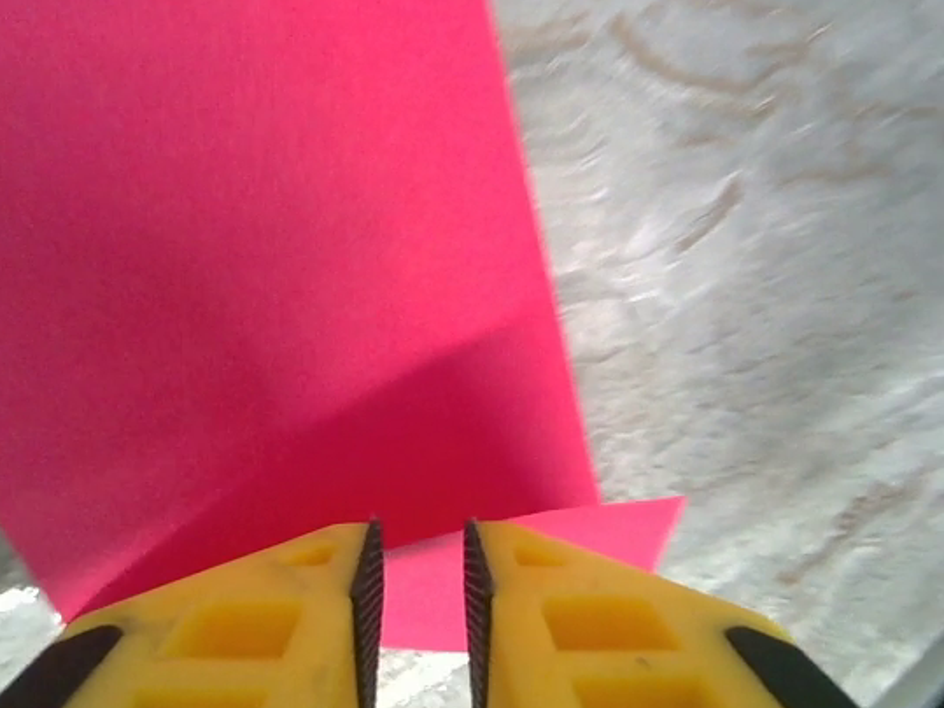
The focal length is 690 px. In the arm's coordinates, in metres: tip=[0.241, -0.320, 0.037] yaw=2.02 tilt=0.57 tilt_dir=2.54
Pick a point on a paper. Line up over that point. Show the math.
Paper: pixel (197, 269)
Where the gripper would land: (338, 477)
Offset right in the picture ≈ -0.022 m
Offset up in the picture ≈ 0.037 m
Picture right, in the arm's axes = (cos(yaw), sin(yaw)) = (cos(2.02), sin(2.02)) = (-0.434, 0.901)
Picture up, in the arm's axes = (-sin(yaw), cos(yaw)) = (-0.901, -0.434)
Move = offset right · picture right + offset up · picture up = -0.022 · (-0.434, 0.901) + 0.037 · (-0.901, -0.434) = (-0.024, -0.036) m
Target = tip + move = (0.241, -0.320) + (-0.024, -0.036) = (0.217, -0.356) m
Length of the move = √((-0.024)² + (-0.036)²) = 0.043 m
Lined up before moving (within 0.02 m)? 0.043 ≥ 0.02, so no
